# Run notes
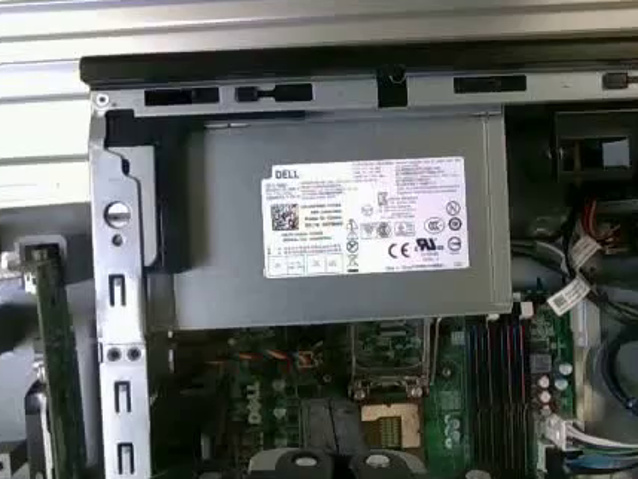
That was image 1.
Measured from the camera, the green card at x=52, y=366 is 300 mm away.
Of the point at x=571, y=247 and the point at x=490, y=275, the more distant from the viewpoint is the point at x=571, y=247.
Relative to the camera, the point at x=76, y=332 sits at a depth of 365 mm.
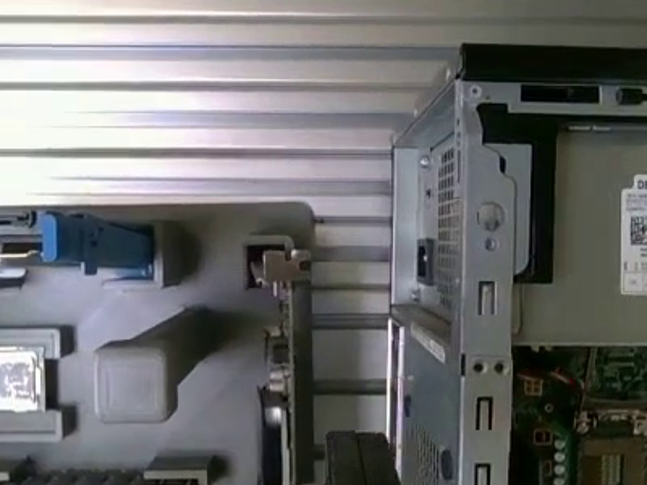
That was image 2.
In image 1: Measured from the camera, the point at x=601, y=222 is 358 mm away.
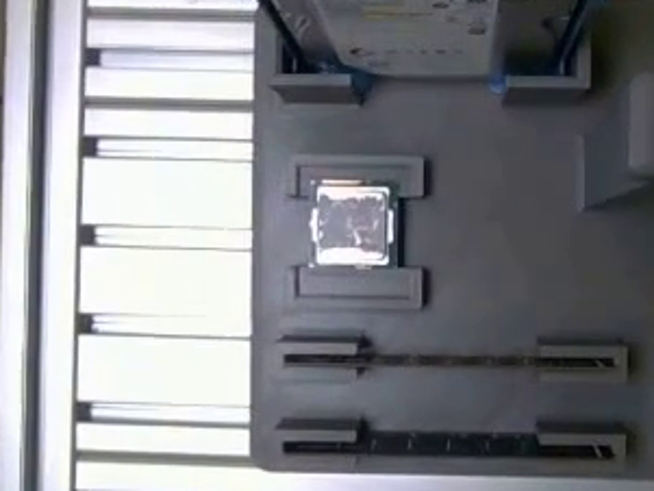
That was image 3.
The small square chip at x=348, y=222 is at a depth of 362 mm.
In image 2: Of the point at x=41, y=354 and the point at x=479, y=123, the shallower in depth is the point at x=479, y=123.
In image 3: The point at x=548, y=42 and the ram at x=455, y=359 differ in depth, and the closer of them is the point at x=548, y=42.
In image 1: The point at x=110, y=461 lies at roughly 204 mm from the camera.
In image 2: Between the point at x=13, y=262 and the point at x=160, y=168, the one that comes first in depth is the point at x=13, y=262.
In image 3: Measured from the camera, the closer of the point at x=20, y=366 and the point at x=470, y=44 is the point at x=470, y=44.
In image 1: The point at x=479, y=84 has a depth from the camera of 216 mm.
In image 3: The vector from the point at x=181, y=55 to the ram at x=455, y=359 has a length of 180 mm.
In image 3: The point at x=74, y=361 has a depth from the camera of 397 mm.
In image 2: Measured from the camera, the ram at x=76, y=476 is 361 mm away.
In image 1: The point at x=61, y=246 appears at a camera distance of 330 mm.
